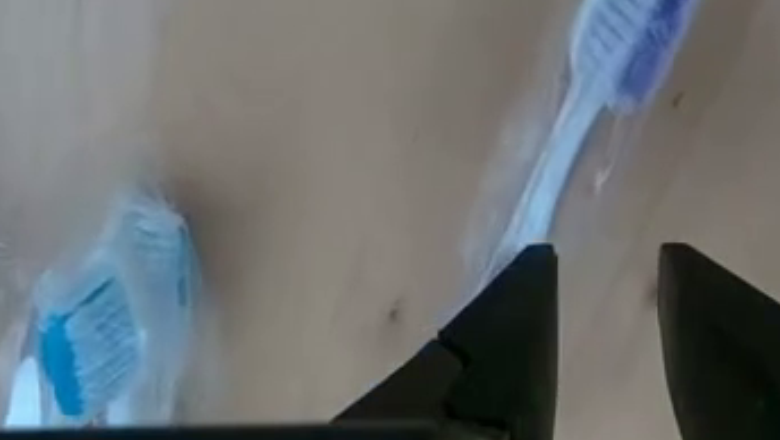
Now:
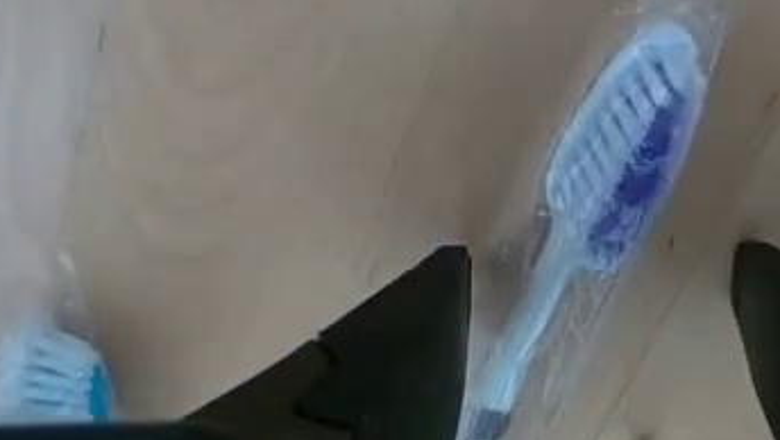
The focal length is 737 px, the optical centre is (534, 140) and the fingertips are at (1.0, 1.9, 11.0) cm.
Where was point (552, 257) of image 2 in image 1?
[580, 100]
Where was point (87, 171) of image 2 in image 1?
[171, 52]
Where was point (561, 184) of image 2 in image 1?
[587, 36]
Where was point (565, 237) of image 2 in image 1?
[594, 80]
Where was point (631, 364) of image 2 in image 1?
[650, 201]
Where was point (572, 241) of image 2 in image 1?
[601, 83]
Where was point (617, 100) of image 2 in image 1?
out of view
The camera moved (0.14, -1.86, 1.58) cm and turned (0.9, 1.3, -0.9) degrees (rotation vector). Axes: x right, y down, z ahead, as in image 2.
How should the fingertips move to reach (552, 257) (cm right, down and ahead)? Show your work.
In image 1: (580, 100)
Lens distortion: small
Corrected for the turn = (580, 100) rotated by (-0.9, -1.3, 0.9) degrees = (564, 112)
Parallax in y = 112 - 257 = -145 px
Pixels from centre = 112 - 140 = -28 px
Depth = (focal length * move down - pixels from centre * move ahead) / parallax = (737 * (-1.86) - (-28) * 1.58) / (-145) = (-1370.82 - (-44.24)) / (-145) = -1326.58 / (-145) = 9.1 cm
Right of the camera = (x - centre x) * depth / focal length = (552 - 534) * 9.1 / 737 = 0.2 cm
Down from the camera = (y - centre y) * depth / focal length = (257 - 140) * 9.1 / 737 = 1.4 cm
Offset = (right, down, depth) - fingertips = (0.2, 1.4, 9.1) - (1.0, 1.9, 11.0) = (-0.8, -0.5, -1.9) cm
Is that point where the fingertips would close? maybe
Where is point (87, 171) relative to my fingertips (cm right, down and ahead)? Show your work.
In image 1: (171, 52)
Lens distortion: small
Corrected for the turn = (171, 52) rotated by (-0.9, -1.3, 0.9) degrees = (152, 57)
Parallax in y = 57 - 171 = -114 px
Pixels from centre = 57 - 140 = -83 px
Depth = (focal length * move down - pixels from centre * move ahead) / parallax = (737 * (-1.86) - (-83) * 1.58) / (-114) = (-1370.82 - (-131.14)) / (-114) = -1239.68 / (-114) = 10.9 cm
Right of the camera = (x - centre x) * depth / focal length = (87 - 534) * 10.9 / 737 = -6.6 cm
Down from the camera = (y - centre y) * depth / focal length = (171 - 140) * 10.9 / 737 = 0.5 cm
Offset = (right, down, depth) - fingertips = (-6.6, 0.5, 10.9) - (1.0, 1.9, 11.0) = (-7.6, -1.4, -0.1) cm
Is that point where the fingertips would close? no
